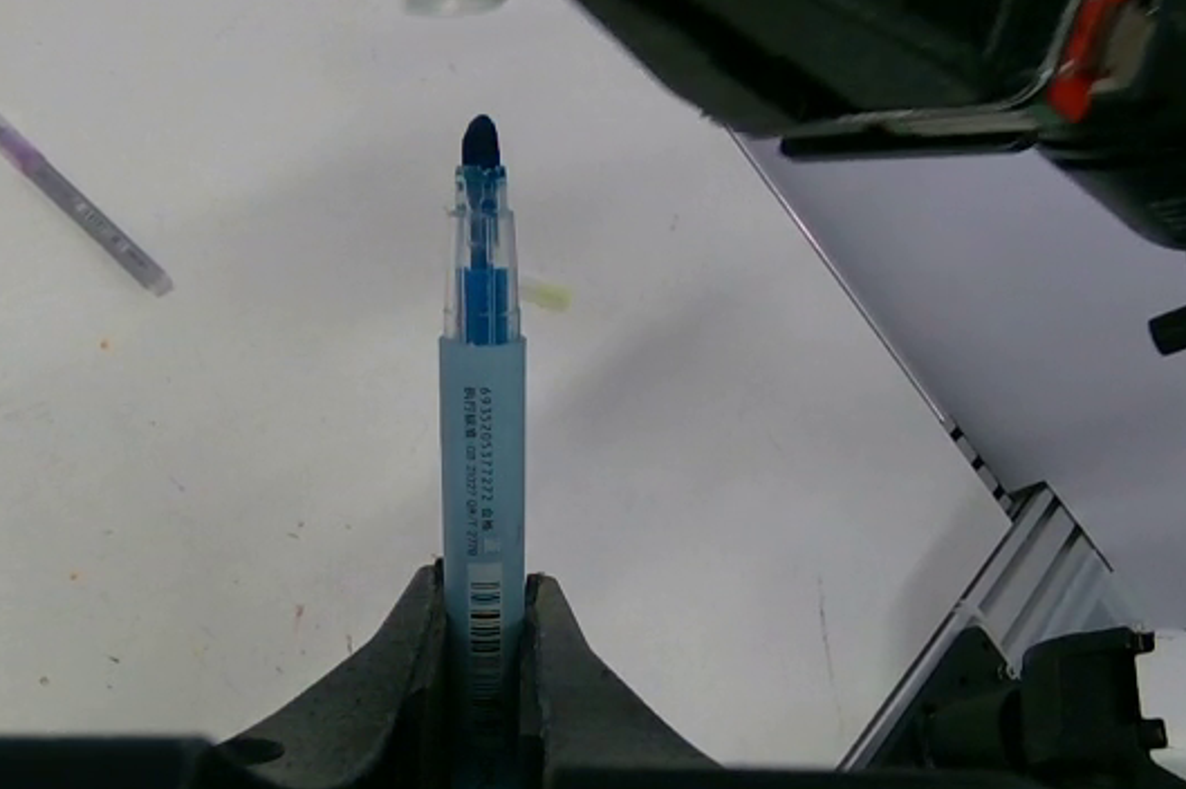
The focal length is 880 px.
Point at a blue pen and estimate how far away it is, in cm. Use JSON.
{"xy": [485, 373], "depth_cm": 10.8}
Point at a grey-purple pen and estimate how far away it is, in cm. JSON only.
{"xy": [68, 193], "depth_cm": 41.3}
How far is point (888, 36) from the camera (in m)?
0.112
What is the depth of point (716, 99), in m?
0.145
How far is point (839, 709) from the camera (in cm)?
52.9
